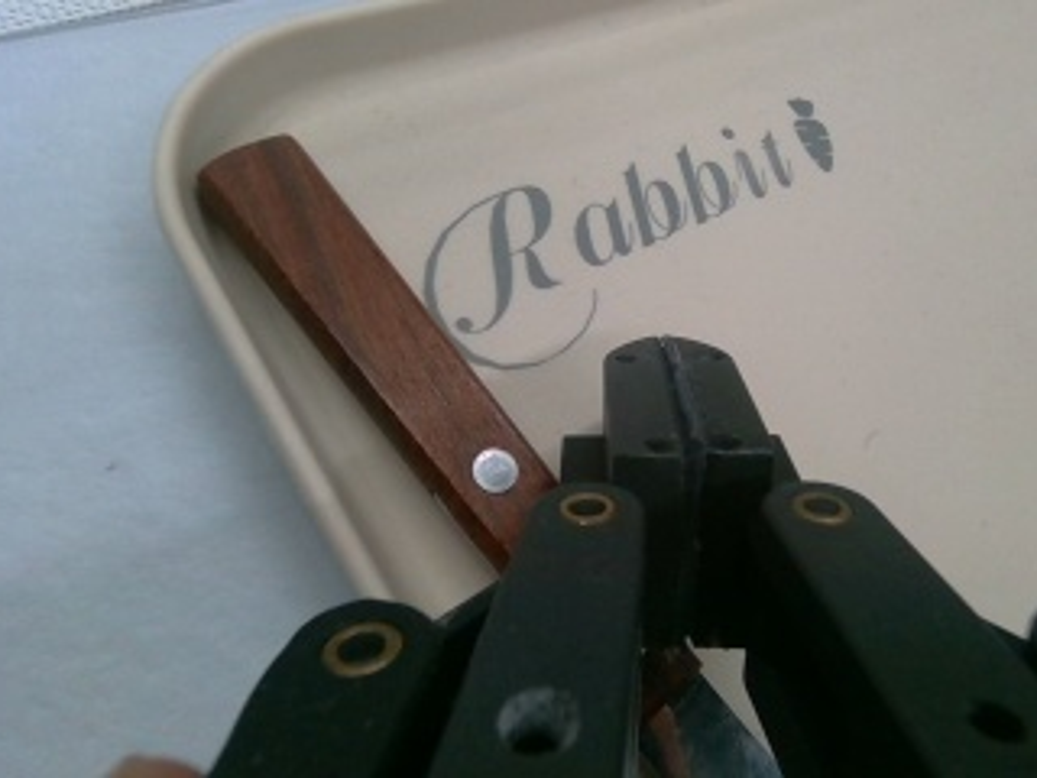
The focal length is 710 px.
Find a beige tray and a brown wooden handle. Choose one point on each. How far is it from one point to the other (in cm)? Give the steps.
Beige tray: pixel (1006, 325), depth ≈ 14.8 cm
Brown wooden handle: pixel (374, 341), depth ≈ 9.8 cm
Offset across the image ≈ 11.8 cm
Depth offset = 14.8 − 9.8 = 5.0 cm
Straight-line distance = √(offset across the image² + depth offset²) = √(11.8² + 5.0²) = 12.8 cm
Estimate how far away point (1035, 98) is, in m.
0.184
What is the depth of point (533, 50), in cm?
14.0
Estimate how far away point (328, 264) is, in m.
0.100
